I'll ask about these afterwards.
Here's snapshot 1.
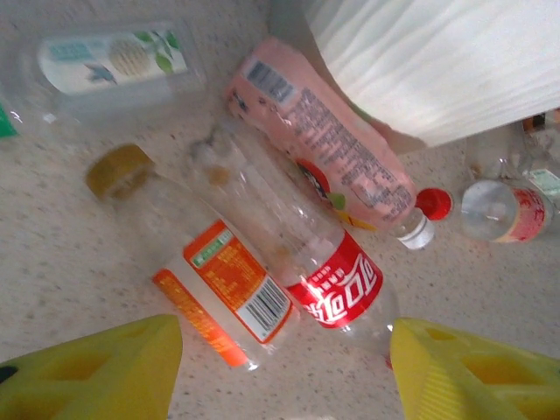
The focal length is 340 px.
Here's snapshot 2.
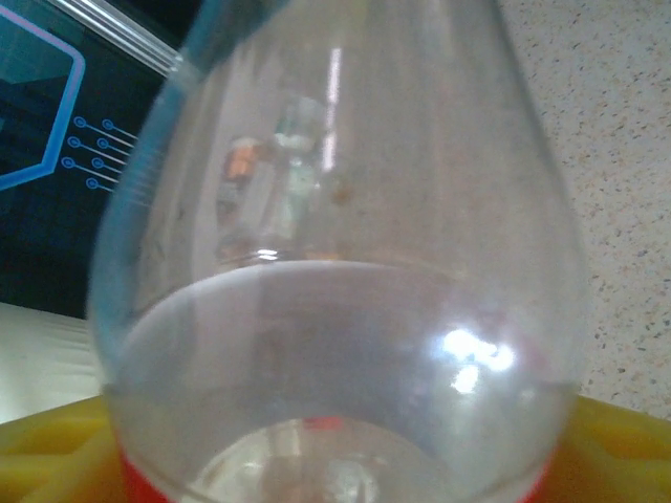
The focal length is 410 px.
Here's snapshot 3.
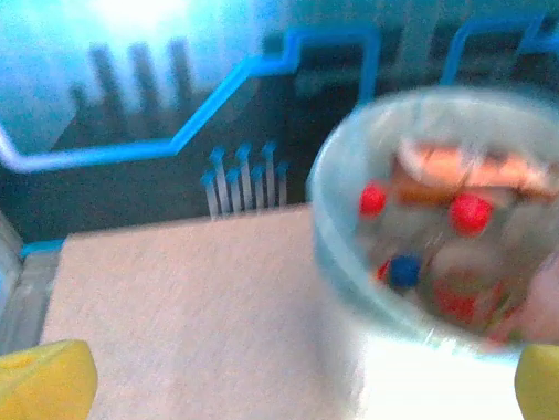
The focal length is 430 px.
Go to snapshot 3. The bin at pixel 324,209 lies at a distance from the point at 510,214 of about 7.1 inches.
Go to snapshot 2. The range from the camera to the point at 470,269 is 7.8 inches.
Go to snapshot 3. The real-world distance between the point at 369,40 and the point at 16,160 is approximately 18.7 inches.
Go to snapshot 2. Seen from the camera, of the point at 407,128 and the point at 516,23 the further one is the point at 516,23.
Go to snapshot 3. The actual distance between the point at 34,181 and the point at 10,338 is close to 8.4 inches.
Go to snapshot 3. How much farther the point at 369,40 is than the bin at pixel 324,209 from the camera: 8.9 inches.
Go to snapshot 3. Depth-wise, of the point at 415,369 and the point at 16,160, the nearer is the point at 415,369.
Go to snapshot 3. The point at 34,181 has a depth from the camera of 23.3 inches.
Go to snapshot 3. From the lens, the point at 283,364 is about 20.7 inches away.
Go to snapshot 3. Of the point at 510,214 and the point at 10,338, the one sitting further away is the point at 10,338.
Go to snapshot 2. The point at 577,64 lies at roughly 11.6 inches from the camera.
